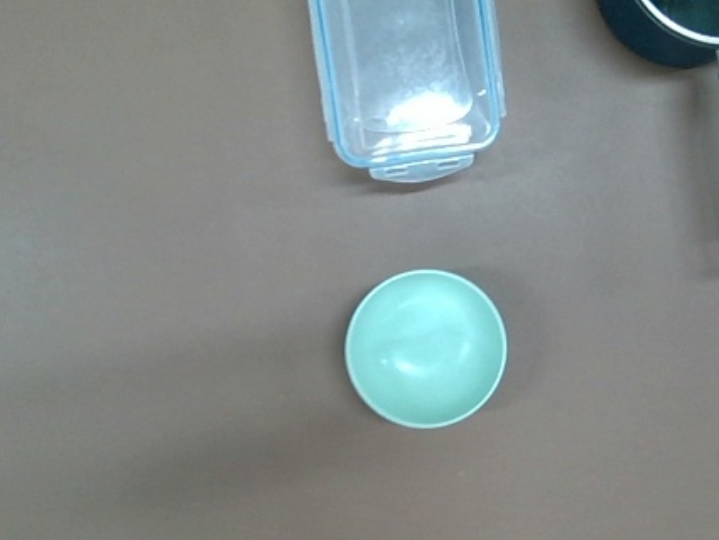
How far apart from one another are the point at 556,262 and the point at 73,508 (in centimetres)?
50.2

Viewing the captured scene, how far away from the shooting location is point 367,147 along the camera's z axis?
1.712 ft

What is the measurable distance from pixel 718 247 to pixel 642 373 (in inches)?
5.23

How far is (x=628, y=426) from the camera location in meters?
0.576

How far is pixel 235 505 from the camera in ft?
1.996

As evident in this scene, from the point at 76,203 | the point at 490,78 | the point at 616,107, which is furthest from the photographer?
the point at 76,203

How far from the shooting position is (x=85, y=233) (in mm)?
605

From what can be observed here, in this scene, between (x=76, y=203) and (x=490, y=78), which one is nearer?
(x=490, y=78)

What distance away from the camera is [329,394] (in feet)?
1.959

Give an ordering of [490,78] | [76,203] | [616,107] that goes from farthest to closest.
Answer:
[76,203], [616,107], [490,78]

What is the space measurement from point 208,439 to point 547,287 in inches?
13.40

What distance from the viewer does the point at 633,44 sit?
54.2cm

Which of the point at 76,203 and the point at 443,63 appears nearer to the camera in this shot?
the point at 443,63

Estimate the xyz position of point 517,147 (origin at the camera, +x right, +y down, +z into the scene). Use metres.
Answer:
(0.139, -0.107, 0.573)

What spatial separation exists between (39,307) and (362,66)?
0.358 metres

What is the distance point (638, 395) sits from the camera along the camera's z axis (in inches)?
22.62

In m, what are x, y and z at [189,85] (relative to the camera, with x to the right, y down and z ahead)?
(-0.144, -0.158, 0.592)

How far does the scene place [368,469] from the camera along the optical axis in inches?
23.52

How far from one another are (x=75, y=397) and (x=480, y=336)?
37.3 centimetres

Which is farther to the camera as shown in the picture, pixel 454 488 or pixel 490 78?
pixel 454 488

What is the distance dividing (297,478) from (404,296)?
198 mm

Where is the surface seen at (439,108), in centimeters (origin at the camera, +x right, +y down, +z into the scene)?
(6.4, -12.5, 51.9)

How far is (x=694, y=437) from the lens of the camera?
571mm
